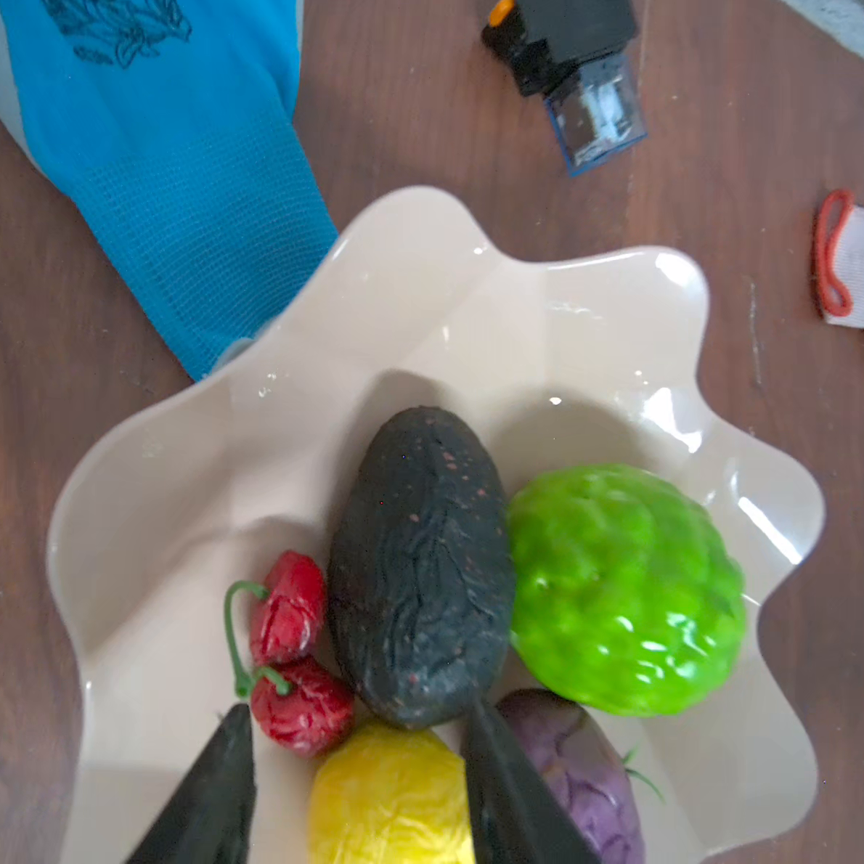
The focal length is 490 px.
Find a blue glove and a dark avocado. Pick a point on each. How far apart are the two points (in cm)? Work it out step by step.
Blue glove: pixel (154, 78), depth ≈ 15.0 cm
Dark avocado: pixel (420, 575), depth ≈ 13.4 cm
Gap across the image ≈ 16.0 cm
Depth gap = 15.0 − 13.4 = 1.6 cm
Distance = √(gap across the image² + depth gap²) = √(16.0² + 1.6²) = 16.1 cm
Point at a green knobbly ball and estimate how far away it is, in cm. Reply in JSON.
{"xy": [629, 626], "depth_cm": 13.7}
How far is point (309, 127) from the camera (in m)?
0.183
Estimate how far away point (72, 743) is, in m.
0.154
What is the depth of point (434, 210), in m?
0.126
